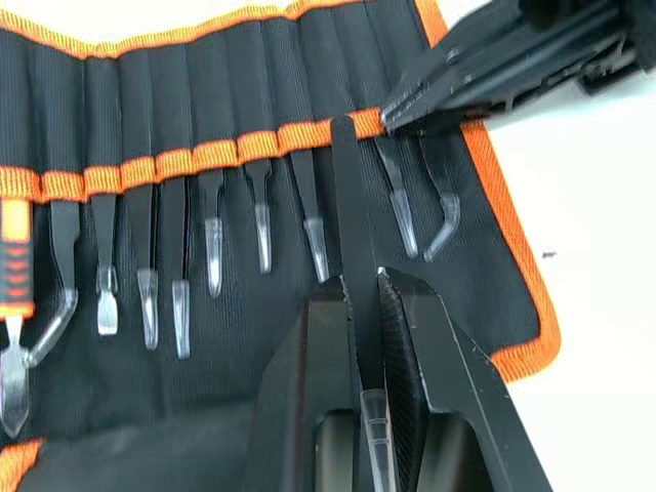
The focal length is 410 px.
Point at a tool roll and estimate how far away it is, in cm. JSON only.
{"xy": [167, 154], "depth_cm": 14.8}
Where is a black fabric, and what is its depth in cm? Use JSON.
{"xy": [96, 384], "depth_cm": 13.0}
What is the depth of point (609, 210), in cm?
13.9
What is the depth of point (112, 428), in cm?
12.6
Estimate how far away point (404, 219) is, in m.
0.141
